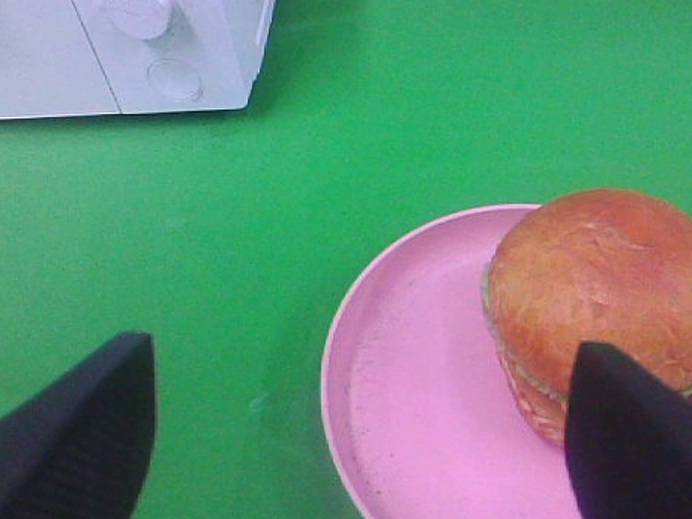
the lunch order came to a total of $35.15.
- Which object, the burger at 610,297 or the pink plate at 412,387, has more distance to the camera?
- The pink plate.
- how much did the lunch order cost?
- the lunch order cost $35.15.
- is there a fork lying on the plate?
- no, there's no fork on the plate.
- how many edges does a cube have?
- a cube has 12 edges.
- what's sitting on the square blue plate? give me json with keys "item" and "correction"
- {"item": "burger", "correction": "the plate is round and pink, not square and blue"}
- What depth would a depth sensor at the camera report for the spot at pixel 36,305? Roughly is fine.
- 47 cm.
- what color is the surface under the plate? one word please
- green
